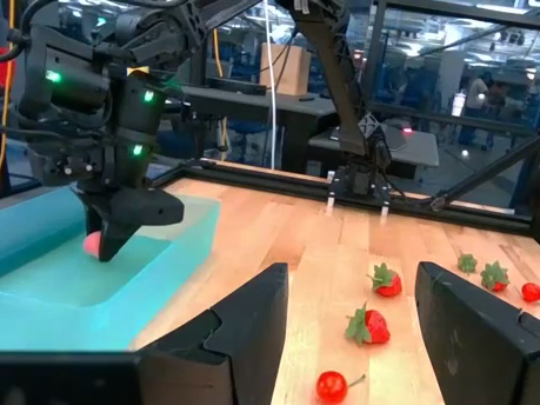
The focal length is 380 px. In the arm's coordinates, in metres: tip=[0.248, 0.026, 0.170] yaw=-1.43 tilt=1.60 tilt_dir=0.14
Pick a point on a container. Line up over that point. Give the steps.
Container: at (46, 265)
Where the gripper would land: below the image
Offset right in the image: about -0.292 m
Offset up in the image: about 0.283 m
Image right, in the arm's axes = (cos(yaw), sin(yaw)) = (cos(-1.43), sin(-1.43)) = (0.140, -0.990)
Image up, in the arm's axes = (-sin(yaw), cos(yaw)) = (0.990, 0.140)
Move = offset right * image right + offset up * image up = -0.292 * (0.140, -0.990) + 0.283 * (0.990, 0.140) = (0.239, 0.329) m
Target = tip + move = (0.248, 0.026) + (0.239, 0.329) = (0.487, 0.355) m
Distance to move = sqrt(0.239^2 + 0.329^2) = 0.407 m
Lined up already (within 0.02 m)? 0.407 >= 0.02, so no
